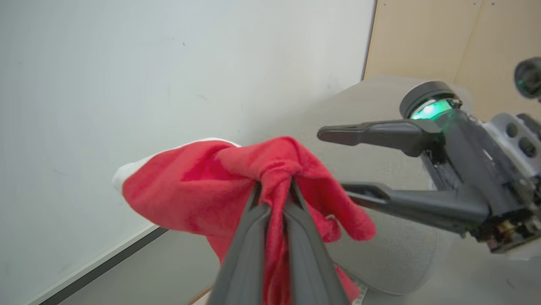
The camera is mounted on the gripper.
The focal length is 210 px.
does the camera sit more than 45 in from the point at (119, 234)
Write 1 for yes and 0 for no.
0
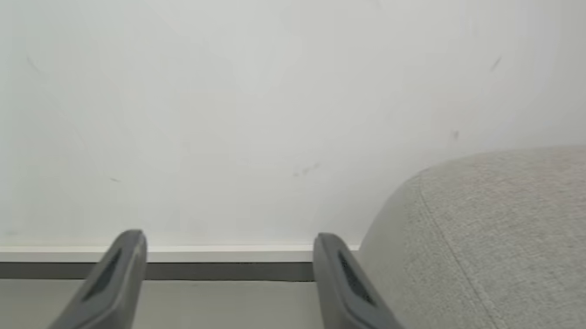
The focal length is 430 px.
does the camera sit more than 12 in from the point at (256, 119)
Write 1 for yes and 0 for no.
1
